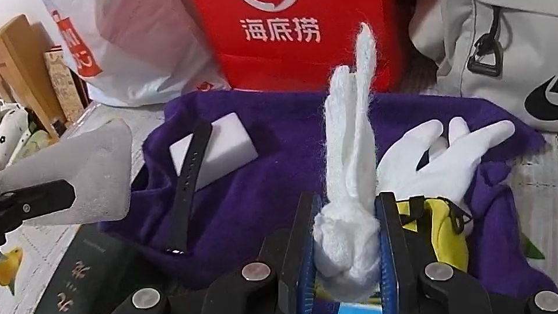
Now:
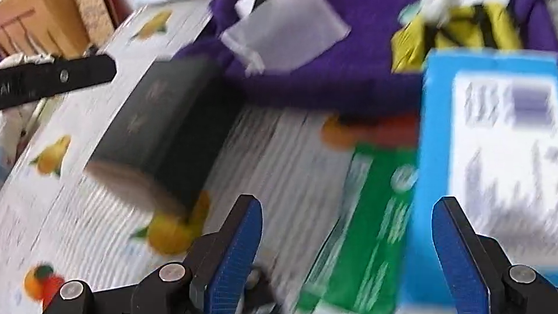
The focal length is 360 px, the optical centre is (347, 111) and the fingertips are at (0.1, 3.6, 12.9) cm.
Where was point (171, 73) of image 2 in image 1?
[93, 253]
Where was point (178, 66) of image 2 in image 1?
[99, 246]
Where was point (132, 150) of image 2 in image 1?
out of view
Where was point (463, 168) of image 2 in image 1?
out of view
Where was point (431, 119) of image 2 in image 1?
out of view
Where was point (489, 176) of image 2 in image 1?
out of view
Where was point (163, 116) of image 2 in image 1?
[85, 307]
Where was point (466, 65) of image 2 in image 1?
out of view
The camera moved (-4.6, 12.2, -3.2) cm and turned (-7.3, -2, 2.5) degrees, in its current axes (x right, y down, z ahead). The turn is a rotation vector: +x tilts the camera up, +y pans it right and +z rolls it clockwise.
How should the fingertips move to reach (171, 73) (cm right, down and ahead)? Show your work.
In image 1: (93, 253)
Lens distortion: too large to triangulate
Estimated depth: about 26.6 cm
Right of the camera: about -14.4 cm
Down from the camera: about -3.1 cm
From the fingertips = (right, down, depth) - fingertips = (-14.4, -3.1, 26.6) - (0.1, 3.6, 12.9) = (-14.5, -6.7, 13.7) cm
Is that point where the fingertips would close? no
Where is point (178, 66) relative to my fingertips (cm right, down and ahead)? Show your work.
In image 1: (99, 246)
Lens distortion: too large to triangulate
Estimated depth: about 27.1 cm
Right of the camera: about -14.0 cm
Down from the camera: about -3.7 cm
From the fingertips = (right, down, depth) - fingertips = (-14.0, -3.7, 27.1) - (0.1, 3.6, 12.9) = (-14.1, -7.3, 14.2) cm
Is that point where the fingertips would close? no
